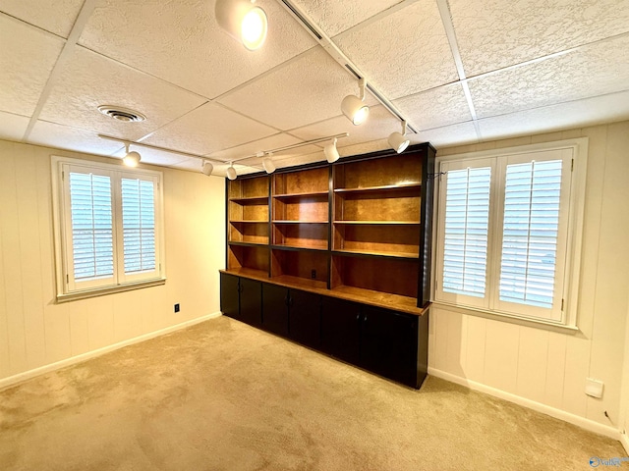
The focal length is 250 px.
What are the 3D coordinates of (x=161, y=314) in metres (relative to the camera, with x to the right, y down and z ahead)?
(-2.19, 1.13, 3.64)

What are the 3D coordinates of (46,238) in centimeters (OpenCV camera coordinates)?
(-284, 4, 270)

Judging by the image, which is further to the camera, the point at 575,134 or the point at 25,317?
the point at 25,317

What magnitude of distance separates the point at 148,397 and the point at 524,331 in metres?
3.47

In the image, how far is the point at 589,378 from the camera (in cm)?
205

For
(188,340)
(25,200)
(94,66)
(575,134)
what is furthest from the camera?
(188,340)

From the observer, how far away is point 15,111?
5.81ft

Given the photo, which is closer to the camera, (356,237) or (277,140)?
(277,140)

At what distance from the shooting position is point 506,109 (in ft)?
5.69

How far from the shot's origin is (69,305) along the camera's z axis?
287cm

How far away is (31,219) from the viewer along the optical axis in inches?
103

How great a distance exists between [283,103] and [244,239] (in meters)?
3.27

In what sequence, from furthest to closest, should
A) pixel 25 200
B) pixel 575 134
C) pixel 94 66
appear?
pixel 25 200, pixel 575 134, pixel 94 66

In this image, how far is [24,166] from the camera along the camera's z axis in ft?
8.36

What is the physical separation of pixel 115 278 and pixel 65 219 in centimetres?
85

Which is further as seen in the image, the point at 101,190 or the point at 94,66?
the point at 101,190

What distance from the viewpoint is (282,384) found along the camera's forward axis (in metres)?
2.56

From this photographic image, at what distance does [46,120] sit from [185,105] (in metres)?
1.21

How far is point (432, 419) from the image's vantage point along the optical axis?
2127 millimetres

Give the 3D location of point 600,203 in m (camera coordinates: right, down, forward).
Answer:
(2.23, -0.25, 1.98)

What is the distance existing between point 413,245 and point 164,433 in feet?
9.17

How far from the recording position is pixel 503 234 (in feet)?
7.62

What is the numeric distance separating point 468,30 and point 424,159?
1.52 meters
